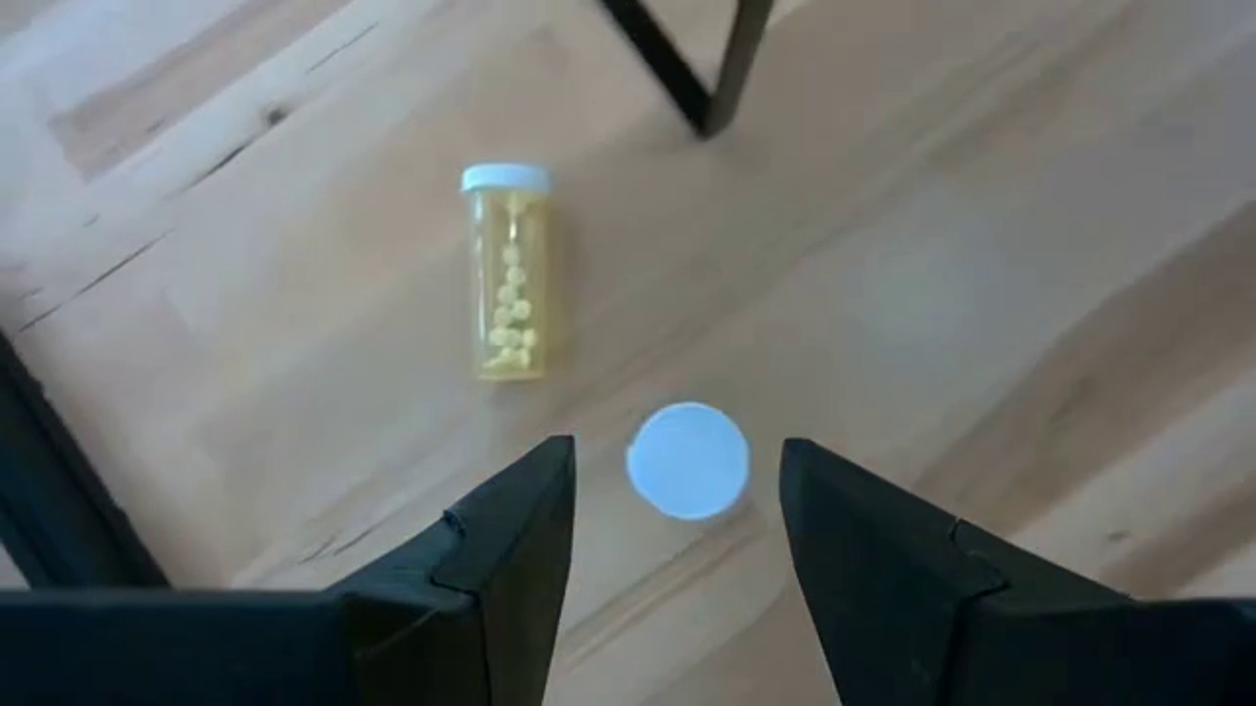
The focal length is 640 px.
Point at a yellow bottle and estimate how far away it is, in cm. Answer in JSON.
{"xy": [503, 187], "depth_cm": 19.7}
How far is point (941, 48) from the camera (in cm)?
20.4
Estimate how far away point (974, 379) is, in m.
0.20
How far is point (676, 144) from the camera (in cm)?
20.7
